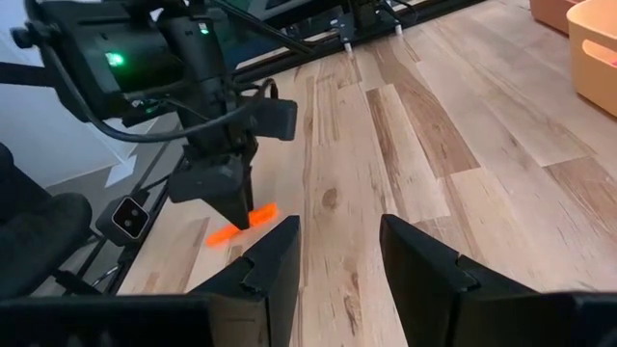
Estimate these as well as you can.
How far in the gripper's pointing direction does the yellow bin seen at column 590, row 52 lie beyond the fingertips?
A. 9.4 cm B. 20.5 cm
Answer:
B
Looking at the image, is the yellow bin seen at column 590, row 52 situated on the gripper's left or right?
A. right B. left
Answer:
A
